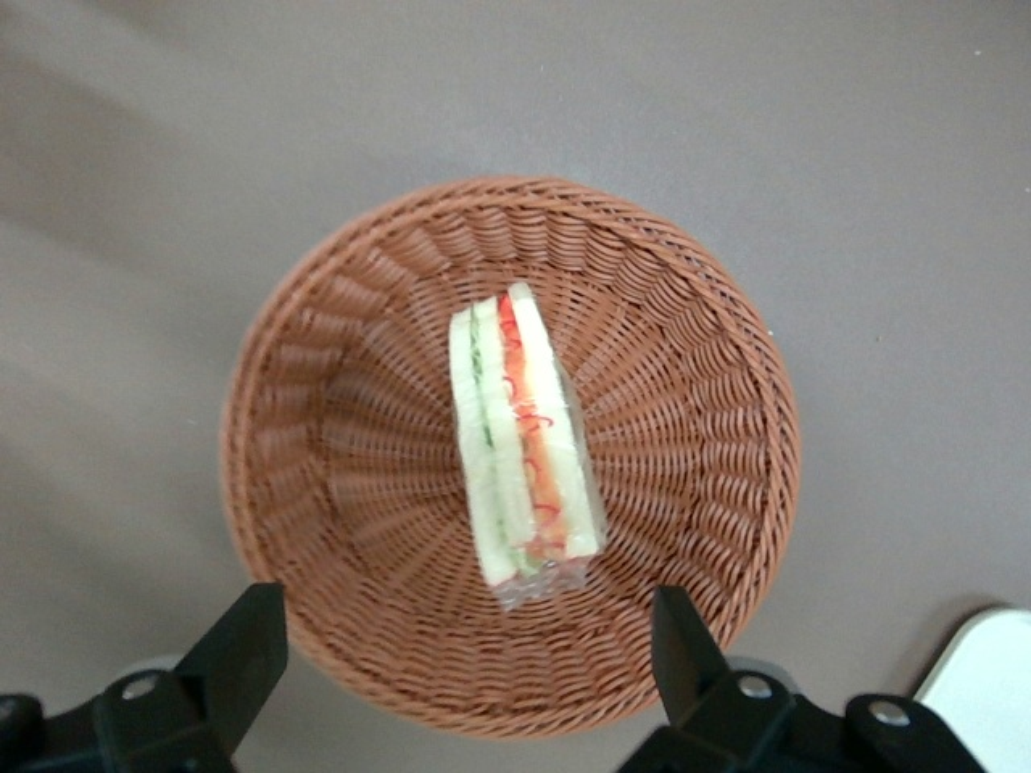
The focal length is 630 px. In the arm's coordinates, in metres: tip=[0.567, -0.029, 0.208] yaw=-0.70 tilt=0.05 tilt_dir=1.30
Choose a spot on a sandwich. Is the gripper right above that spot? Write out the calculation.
Sandwich: at (524, 442)
Spot straight below the gripper: (494, 497)
Error right in the picture ≈ 0.012 m
Error up in the picture ≈ 0.020 m
Picture right, in the arm's axes = (cos(yaw), sin(yaw)) = (cos(-0.70), sin(-0.70)) = (0.765, -0.644)
Picture up, in the arm's axes = (-sin(yaw), cos(yaw)) = (0.644, 0.765)
Move = error right * picture right + error up * picture up = 0.012 * (0.765, -0.644) + 0.020 * (0.644, 0.765) = (0.022, 0.008) m
Goal = tip + move = (0.567, -0.029) + (0.022, 0.008) = (0.589, -0.021) m
Distance to move = sqrt(0.022^2 + 0.008^2) = 0.023 m
Lined up (within 0.02 m)? 0.023 >= 0.02, so no
